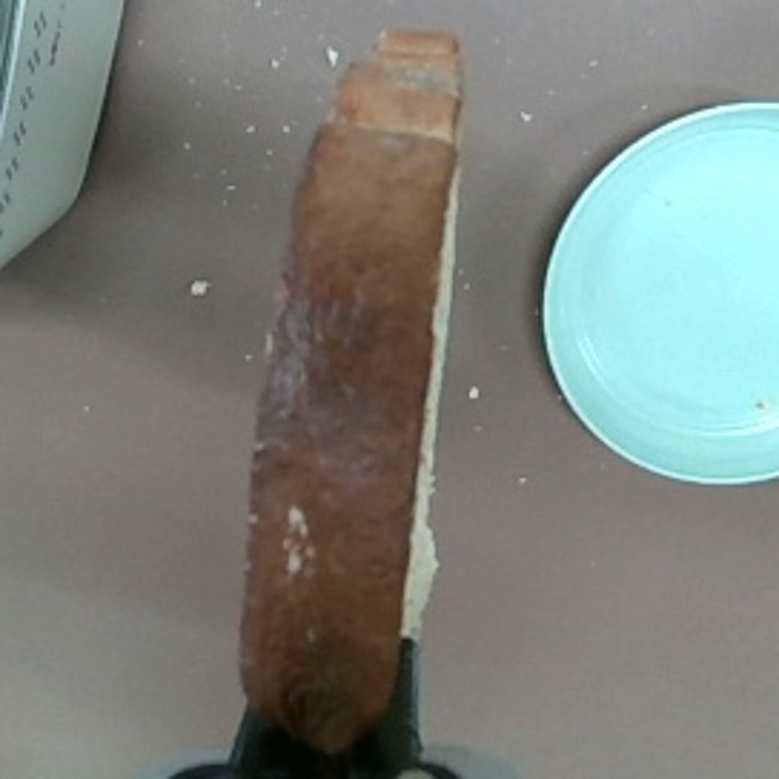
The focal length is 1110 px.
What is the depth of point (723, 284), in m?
0.56
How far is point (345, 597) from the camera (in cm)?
12.1
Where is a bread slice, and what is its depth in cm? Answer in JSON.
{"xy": [336, 548], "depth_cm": 12.0}
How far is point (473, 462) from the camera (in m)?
0.59
